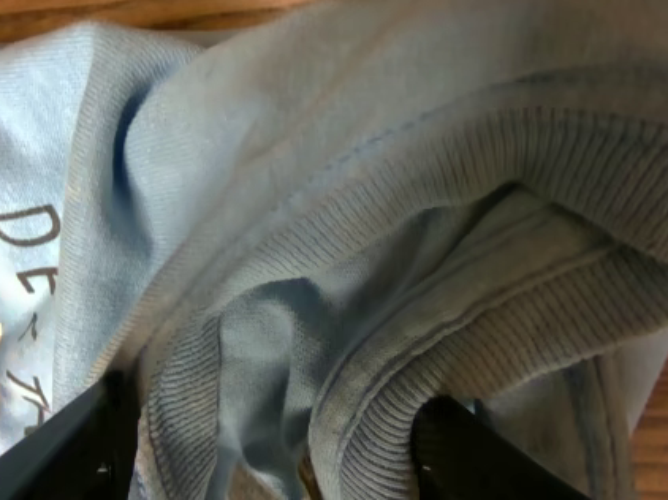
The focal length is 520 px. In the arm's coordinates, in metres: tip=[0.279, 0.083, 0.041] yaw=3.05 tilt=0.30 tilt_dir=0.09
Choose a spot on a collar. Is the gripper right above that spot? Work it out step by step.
Collar: pixel (505, 295)
Going straight down, the gripper lands at: (285, 341)
Gap right in the image ≈ 0.037 m
Gap up in the image ≈ 0.026 m
Image right, in the arm's axes = (cos(yaw), sin(yaw)) = (cos(3.05), sin(3.05)) = (-0.996, 0.091)
Image up, in the arm's axes = (-sin(yaw), cos(yaw)) = (-0.091, -0.996)
Move = gap right × image right + gap up × image up = 0.037 × (-0.996, 0.091) + 0.026 × (-0.091, -0.996) = (-0.039, -0.023) m
New position = tip + move = (0.279, 0.083) + (-0.039, -0.023) = (0.240, 0.060) m
Distance to move = √((-0.039)² + (-0.023)²) = 0.045 m
Lined up (within 0.02 m)? 0.045 ≥ 0.02, so no
